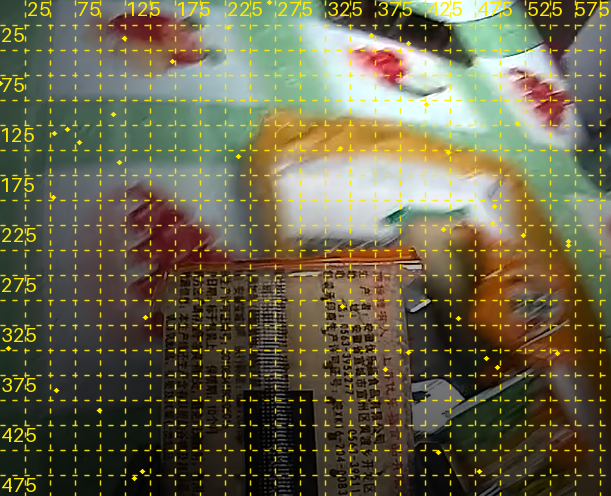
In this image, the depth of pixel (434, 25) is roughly 54 cm.
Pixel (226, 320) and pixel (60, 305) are 14 cm apart.
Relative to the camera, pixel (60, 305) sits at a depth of 23 cm.
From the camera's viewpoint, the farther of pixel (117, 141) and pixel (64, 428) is pixel (117, 141).
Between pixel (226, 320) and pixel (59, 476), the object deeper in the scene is pixel (59, 476).
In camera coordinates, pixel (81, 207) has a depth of 26 cm.
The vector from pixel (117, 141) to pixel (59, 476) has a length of 19 cm.
